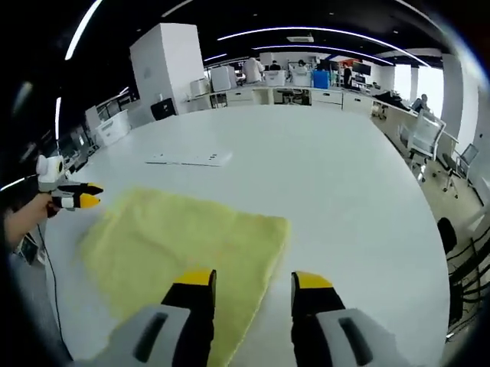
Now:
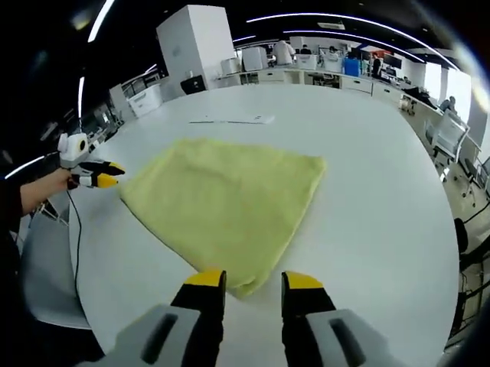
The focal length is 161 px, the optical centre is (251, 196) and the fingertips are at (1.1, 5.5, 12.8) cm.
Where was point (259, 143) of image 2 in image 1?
[211, 197]
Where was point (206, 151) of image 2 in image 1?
[152, 211]
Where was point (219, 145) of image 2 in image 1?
[168, 201]
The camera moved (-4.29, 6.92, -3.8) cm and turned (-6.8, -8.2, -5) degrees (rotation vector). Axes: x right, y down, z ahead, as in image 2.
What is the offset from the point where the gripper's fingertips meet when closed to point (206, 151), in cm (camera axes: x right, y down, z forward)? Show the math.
Same point in image 1: (152, 211)
Lens distortion: too large to triangulate
Depth ≈ 31.2 cm
Right of the camera ≈ -9.2 cm
Down from the camera ≈ -9.3 cm
From the fingertips = (right, down, depth) − fingertips = (-9.2, -9.3, 31.2) − (1.1, 5.5, 12.8) = (-10.3, -14.8, 18.4) cm
Between the fingers? no
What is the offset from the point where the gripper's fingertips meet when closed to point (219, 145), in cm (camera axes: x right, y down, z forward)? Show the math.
Same point in image 1: (168, 201)
Lens distortion: too large to triangulate
Depth ≈ 31.7 cm
Right of the camera ≈ -6.6 cm
Down from the camera ≈ -10.4 cm
From the fingertips = (right, down, depth) − fingertips = (-6.6, -10.4, 31.7) − (1.1, 5.5, 12.8) = (-7.7, -15.9, 18.9) cm
Between the fingers? no
